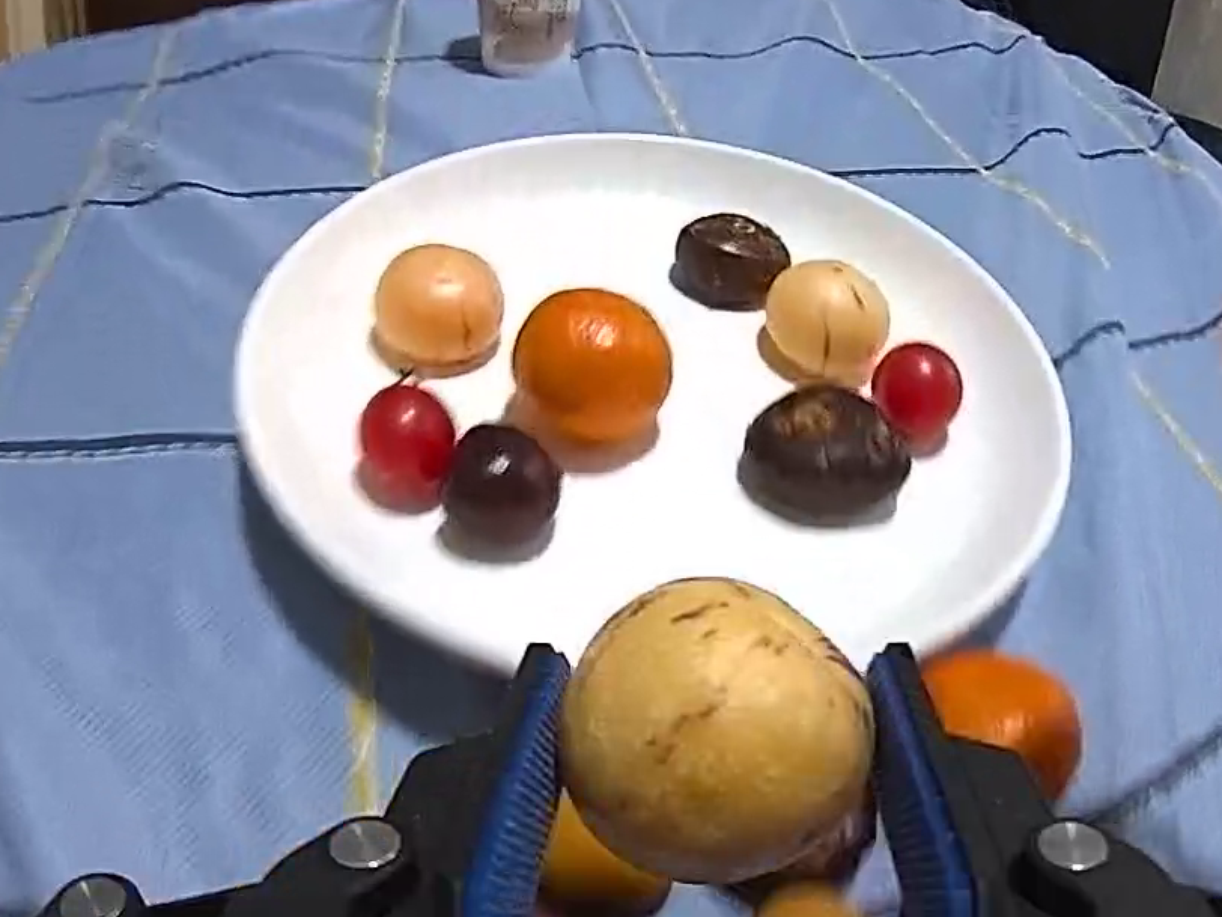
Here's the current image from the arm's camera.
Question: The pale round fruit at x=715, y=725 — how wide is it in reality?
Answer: 3.5 centimeters.

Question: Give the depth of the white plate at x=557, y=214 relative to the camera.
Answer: 35.4 centimeters.

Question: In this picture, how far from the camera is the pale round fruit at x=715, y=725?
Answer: 9.4 centimeters.

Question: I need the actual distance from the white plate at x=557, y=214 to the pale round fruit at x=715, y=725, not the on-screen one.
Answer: 29.2 centimeters.

